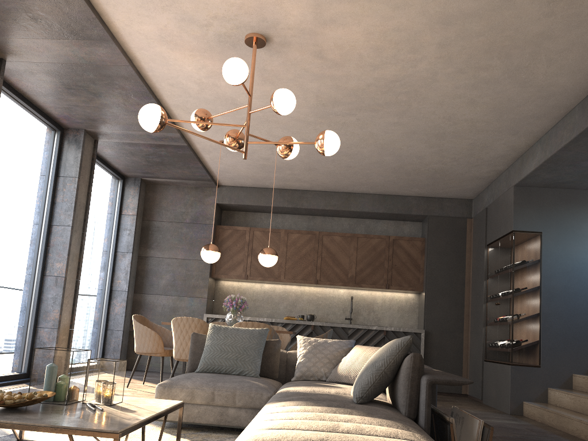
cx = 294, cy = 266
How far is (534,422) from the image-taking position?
5.42 meters

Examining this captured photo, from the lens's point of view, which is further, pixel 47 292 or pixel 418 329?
pixel 418 329

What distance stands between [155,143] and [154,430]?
4.09 m

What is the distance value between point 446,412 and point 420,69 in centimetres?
364

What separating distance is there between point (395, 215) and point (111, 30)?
5.23 metres

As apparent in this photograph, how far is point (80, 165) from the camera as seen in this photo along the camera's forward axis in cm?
609

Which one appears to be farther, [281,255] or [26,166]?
[281,255]

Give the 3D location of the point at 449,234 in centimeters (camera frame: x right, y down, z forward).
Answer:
(244, -51, 793)

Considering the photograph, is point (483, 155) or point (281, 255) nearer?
point (483, 155)

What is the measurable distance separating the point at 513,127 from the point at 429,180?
1966mm

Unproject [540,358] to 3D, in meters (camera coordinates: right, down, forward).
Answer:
(2.90, 1.08, 5.97)

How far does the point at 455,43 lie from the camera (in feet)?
12.9

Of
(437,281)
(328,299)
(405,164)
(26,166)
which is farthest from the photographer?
(328,299)

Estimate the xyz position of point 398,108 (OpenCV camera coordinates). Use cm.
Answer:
(104, -159, 508)

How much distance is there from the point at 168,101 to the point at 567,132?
4.01 metres

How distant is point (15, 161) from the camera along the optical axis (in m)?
5.31

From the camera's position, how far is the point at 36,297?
581 centimetres

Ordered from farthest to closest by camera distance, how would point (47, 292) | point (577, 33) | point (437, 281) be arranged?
point (437, 281) → point (47, 292) → point (577, 33)

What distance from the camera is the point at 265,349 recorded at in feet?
14.1

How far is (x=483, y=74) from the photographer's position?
4.33 metres

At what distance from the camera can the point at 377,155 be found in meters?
6.43

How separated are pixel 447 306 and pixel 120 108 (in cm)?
534

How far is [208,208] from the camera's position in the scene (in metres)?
8.23
